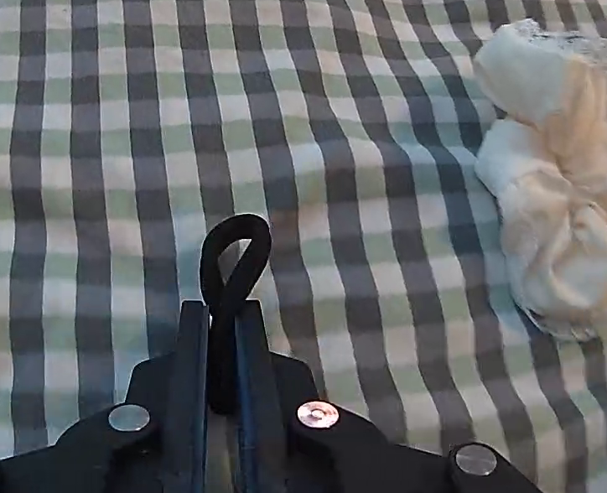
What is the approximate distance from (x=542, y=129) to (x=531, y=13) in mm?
87

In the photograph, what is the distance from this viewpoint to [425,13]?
0.193 meters

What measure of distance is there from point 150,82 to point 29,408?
0.346 ft

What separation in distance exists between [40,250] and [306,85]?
9.9 centimetres

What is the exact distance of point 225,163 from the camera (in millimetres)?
148

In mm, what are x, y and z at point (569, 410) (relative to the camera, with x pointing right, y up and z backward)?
(84, -52, -139)

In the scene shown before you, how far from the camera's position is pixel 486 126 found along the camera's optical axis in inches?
6.97

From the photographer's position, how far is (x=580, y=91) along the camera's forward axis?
134mm

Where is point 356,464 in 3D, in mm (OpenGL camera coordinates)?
(9, -33, -73)

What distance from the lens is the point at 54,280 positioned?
12.4 cm

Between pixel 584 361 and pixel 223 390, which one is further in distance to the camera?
pixel 584 361

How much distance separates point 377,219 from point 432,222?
0.060 feet

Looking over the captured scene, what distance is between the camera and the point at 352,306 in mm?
140

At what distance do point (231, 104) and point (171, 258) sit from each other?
0.179 ft

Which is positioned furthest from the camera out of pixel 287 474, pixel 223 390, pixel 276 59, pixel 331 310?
pixel 276 59

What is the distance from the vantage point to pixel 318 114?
0.162m

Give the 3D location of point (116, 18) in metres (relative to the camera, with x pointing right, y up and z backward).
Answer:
(-0.063, 0.078, -0.157)

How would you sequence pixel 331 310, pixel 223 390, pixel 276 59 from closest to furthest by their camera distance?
pixel 223 390 → pixel 331 310 → pixel 276 59

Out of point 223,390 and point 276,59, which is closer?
point 223,390

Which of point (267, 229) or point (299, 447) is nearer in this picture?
point (299, 447)

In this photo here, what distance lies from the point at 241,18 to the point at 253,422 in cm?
13.9

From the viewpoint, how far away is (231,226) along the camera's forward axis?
13.1cm

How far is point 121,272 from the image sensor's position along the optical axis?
0.129 m
